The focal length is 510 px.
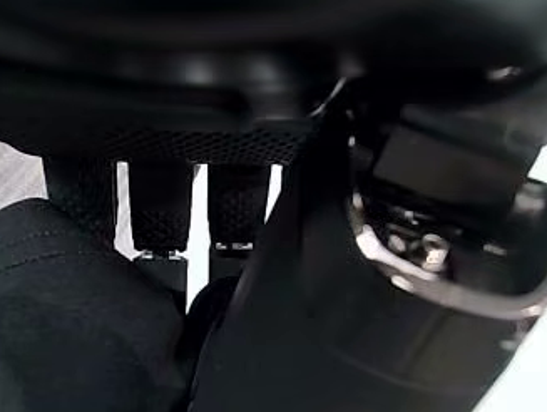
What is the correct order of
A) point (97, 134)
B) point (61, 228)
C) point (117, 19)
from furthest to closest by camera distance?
point (61, 228), point (97, 134), point (117, 19)

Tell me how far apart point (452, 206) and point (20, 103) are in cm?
5.7

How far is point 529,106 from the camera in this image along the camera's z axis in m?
0.067

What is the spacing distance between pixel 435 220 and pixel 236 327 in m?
0.032

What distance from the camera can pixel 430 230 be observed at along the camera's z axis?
68 millimetres

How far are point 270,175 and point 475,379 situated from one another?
0.069 m

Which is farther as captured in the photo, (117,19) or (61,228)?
(61,228)

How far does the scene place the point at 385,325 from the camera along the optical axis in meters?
0.063

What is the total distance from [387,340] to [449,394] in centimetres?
1.2

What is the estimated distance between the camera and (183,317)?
0.108m

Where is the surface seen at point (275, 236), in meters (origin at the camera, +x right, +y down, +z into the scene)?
(0.000, 0.004, 0.072)

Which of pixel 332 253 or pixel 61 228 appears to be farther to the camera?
pixel 61 228

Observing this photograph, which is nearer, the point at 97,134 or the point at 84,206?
the point at 97,134

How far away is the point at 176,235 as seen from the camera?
133 mm

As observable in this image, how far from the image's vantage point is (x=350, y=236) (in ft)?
0.206

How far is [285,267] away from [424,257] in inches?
0.70

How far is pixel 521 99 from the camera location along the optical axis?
0.067 m

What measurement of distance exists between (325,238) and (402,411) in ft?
0.084

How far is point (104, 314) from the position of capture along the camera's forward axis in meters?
0.098

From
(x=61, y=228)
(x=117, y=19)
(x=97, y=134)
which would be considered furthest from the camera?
(x=61, y=228)

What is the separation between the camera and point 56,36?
5.4 centimetres

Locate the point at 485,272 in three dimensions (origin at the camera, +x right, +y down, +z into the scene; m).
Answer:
(0.026, 0.008, 0.066)

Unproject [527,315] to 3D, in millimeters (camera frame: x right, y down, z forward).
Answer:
(30, 13, 64)
